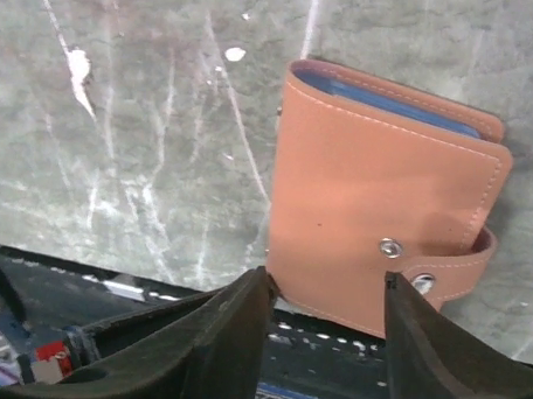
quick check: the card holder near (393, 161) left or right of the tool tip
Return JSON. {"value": "right"}
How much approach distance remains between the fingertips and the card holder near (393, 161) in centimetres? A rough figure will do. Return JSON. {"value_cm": 4}
